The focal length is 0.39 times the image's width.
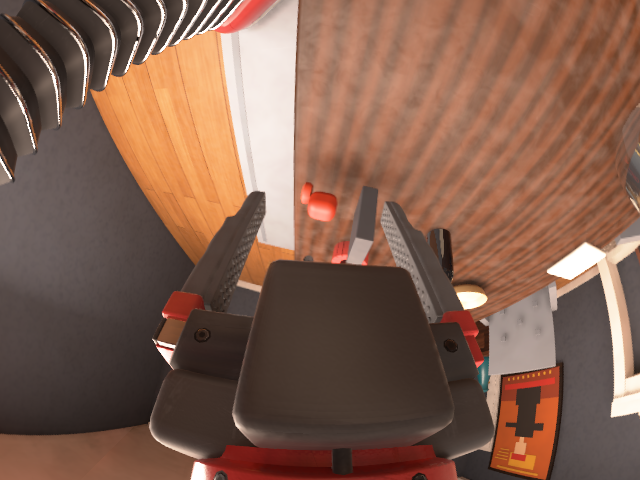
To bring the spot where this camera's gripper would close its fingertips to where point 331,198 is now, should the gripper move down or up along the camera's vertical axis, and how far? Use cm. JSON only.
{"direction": "up", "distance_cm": 5.4}

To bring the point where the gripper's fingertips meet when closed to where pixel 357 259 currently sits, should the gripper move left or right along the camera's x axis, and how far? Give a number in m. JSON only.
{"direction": "right", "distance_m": 0.065}

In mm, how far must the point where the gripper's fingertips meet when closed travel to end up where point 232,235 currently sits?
74

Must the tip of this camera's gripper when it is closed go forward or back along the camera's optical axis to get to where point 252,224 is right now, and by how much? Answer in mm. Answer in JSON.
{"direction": "back", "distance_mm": 36}

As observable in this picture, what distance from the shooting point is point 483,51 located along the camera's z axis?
228 mm

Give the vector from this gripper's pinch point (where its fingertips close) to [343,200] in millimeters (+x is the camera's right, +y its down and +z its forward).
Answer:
(53, -72, 420)

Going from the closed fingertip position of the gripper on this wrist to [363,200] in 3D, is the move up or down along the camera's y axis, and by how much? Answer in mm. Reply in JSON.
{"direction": "up", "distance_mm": 47}

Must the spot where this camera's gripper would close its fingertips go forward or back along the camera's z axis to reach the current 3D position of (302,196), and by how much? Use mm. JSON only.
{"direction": "forward", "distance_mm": 302}

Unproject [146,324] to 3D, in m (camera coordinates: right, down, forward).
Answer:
(-2.293, 1.117, 2.567)

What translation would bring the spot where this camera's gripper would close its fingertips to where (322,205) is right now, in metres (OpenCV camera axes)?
(0.001, -0.040, 0.278)

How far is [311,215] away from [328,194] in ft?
0.168

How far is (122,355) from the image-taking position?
2.063 metres

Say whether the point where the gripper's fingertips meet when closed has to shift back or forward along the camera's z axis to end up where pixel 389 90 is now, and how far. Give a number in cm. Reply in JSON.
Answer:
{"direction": "forward", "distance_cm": 16.8}

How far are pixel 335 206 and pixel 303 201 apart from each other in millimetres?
67

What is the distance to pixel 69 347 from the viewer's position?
4.164 ft

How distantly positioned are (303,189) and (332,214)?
0.244 feet

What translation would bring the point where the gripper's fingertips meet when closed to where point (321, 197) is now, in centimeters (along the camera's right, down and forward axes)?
(0.0, -5.6, 28.4)

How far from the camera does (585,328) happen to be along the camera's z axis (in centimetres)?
148.5

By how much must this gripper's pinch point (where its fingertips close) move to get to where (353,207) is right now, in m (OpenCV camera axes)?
(0.079, -0.057, 0.433)

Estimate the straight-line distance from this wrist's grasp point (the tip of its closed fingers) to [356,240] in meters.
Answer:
0.234
